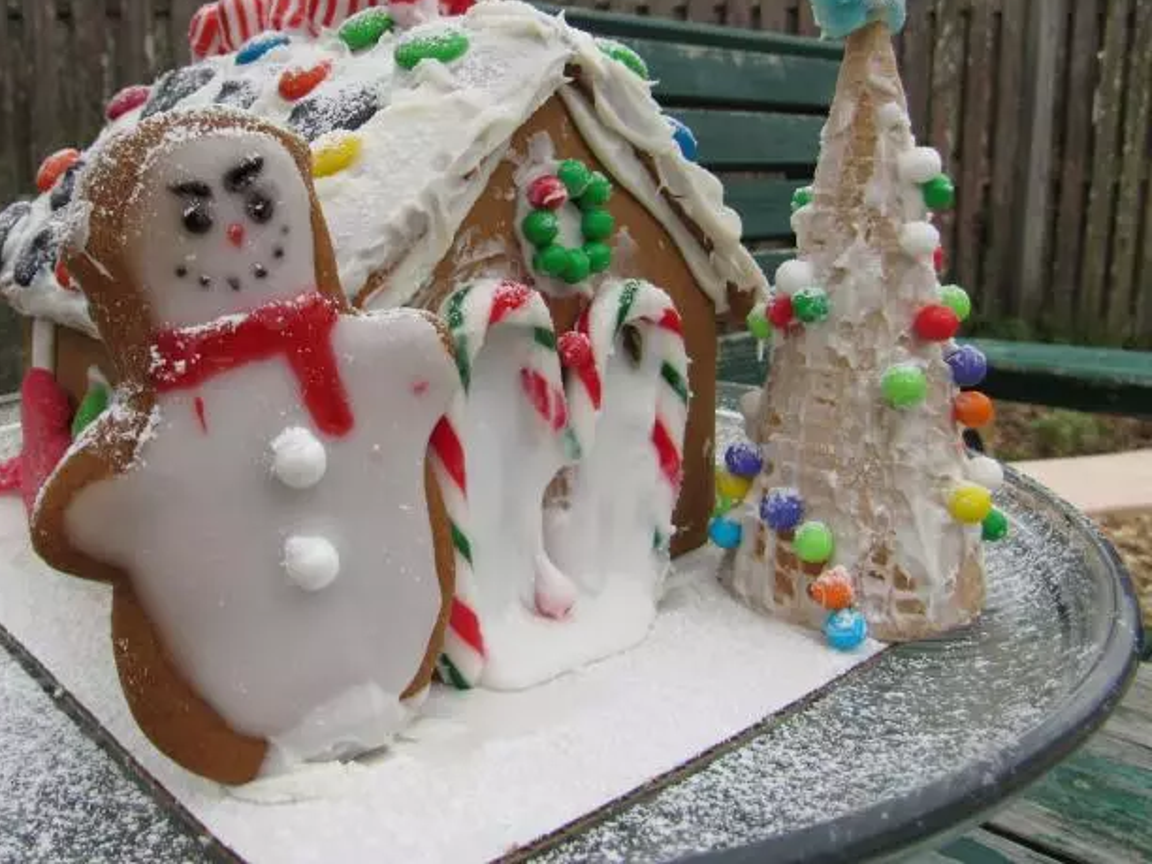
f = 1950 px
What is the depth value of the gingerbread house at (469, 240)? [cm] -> 38.2 centimeters
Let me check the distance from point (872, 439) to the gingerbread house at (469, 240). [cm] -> 8.8 centimeters
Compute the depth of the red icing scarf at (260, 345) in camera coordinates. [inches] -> 13.3 inches
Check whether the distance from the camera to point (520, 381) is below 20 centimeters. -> No
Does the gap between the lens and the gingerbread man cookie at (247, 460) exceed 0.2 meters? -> Yes
